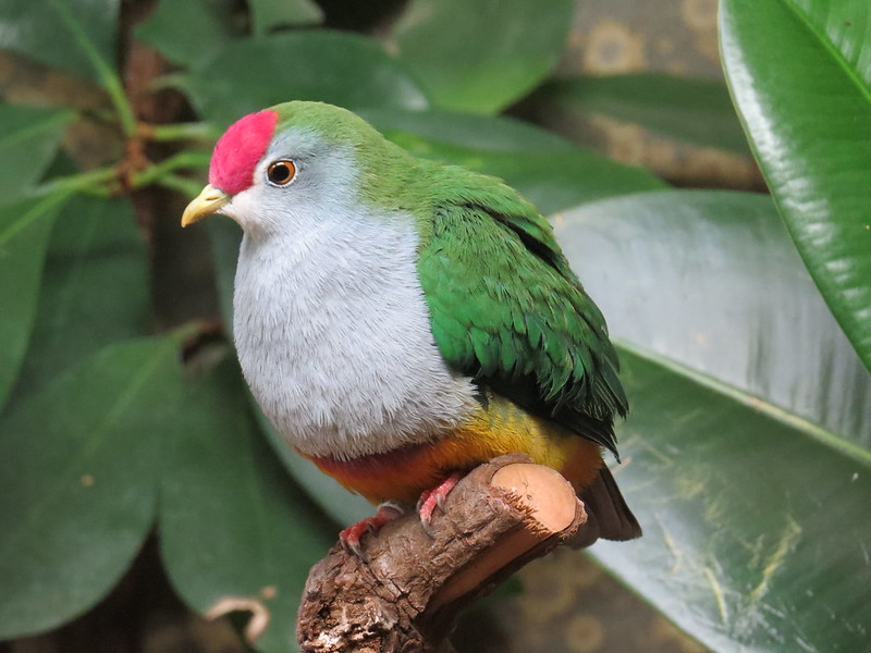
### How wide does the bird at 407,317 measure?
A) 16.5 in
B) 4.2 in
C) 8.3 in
B) 4.2 in

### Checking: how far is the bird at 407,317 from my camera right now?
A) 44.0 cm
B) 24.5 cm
A) 44.0 cm

